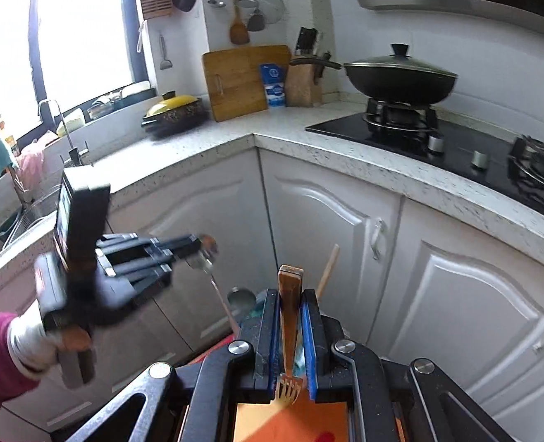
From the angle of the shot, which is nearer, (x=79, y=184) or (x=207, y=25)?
(x=79, y=184)

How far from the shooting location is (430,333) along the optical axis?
0.490 metres

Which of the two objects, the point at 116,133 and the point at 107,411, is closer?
the point at 107,411

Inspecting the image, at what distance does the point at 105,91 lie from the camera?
0.859 metres

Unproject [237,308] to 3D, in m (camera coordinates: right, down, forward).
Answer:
(-0.045, 0.113, 0.318)

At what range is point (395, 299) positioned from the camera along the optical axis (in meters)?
0.554

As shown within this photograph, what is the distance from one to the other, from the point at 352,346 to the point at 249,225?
0.776m

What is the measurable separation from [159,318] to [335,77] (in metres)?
1.177

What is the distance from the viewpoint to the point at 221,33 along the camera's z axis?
76.4cm

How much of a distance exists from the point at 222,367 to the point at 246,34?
3.568 ft

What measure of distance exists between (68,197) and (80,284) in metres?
0.061

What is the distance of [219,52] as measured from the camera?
30.81 inches

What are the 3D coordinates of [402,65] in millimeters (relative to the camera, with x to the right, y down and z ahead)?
(280, -346, 430)

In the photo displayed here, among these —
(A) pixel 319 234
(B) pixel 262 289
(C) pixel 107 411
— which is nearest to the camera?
(C) pixel 107 411

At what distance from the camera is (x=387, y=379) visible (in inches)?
2.47

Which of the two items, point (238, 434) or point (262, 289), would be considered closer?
point (238, 434)

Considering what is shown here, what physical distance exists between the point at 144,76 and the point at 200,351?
4.029 ft

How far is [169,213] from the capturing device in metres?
0.643

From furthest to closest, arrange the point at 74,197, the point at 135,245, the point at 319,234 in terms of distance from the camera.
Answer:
the point at 319,234 > the point at 135,245 > the point at 74,197

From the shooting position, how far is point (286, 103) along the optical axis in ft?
3.198

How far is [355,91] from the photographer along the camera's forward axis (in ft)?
3.161

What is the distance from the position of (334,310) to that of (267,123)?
65.6 centimetres

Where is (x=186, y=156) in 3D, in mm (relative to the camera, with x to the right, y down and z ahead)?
(-214, -163, 598)
